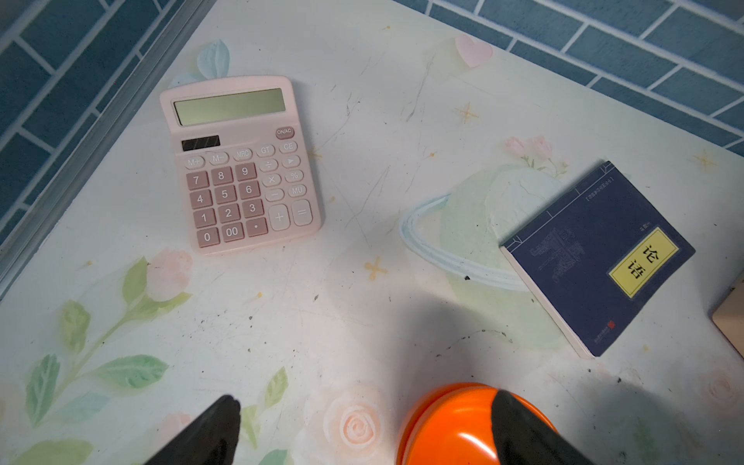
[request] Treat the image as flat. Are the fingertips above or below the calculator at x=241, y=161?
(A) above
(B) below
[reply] B
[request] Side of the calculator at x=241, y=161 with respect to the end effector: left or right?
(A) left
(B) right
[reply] A
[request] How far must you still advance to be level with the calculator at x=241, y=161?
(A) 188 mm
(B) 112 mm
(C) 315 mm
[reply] A
